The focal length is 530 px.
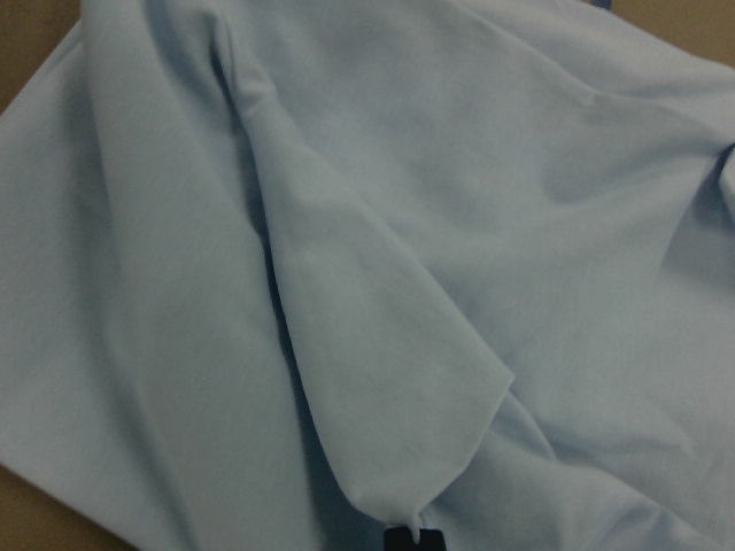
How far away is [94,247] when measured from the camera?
0.198m

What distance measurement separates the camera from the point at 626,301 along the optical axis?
0.729 feet

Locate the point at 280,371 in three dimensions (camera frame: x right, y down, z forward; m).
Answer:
(-0.031, 0.034, 0.186)

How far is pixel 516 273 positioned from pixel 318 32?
5.31 inches

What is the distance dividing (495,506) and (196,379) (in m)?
0.112

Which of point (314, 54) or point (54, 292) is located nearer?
point (54, 292)

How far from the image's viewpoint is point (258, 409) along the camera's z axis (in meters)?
0.180

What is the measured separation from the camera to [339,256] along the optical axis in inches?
7.51

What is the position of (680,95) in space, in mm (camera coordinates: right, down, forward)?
(148, -85, 252)

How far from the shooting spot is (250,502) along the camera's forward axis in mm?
174

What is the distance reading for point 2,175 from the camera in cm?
20.0

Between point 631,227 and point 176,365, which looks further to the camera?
point 631,227

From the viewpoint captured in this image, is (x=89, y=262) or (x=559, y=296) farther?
(x=559, y=296)

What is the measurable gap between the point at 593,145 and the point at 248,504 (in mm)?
204

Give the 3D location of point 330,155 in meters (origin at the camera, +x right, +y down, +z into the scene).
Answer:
(-0.016, -0.049, 0.220)

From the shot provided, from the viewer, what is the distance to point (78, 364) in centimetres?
18.8

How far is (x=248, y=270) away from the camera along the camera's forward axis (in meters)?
0.191

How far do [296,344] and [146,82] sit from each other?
110mm

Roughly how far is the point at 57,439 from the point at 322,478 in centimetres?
9.1

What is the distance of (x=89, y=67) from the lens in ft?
0.642

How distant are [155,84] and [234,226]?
0.059m
